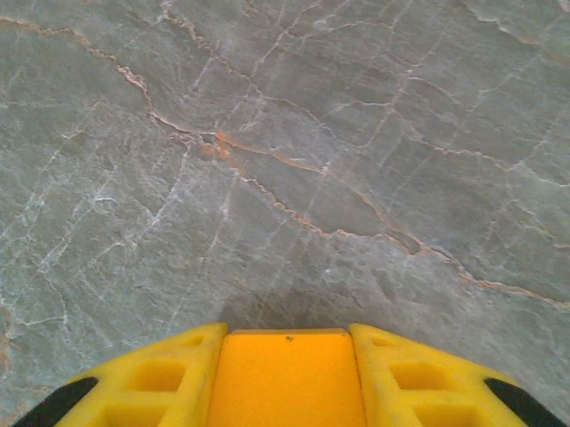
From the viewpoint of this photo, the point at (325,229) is 106 millimetres away.
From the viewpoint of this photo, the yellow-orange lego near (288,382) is 78 millimetres away.
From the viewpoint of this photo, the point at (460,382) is 64 millimetres away.
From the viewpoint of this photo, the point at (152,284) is 105 millimetres away.
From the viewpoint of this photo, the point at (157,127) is 117 millimetres away.
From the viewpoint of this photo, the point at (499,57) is 115 millimetres away.
